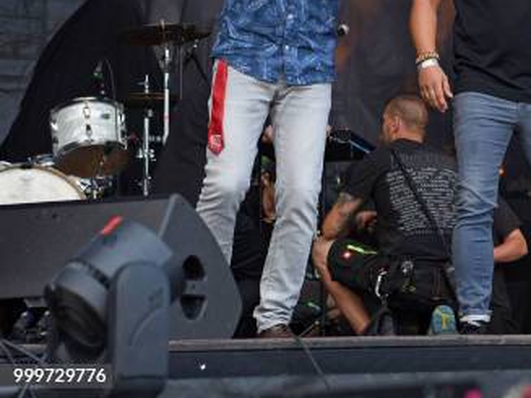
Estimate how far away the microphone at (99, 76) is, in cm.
1211.4
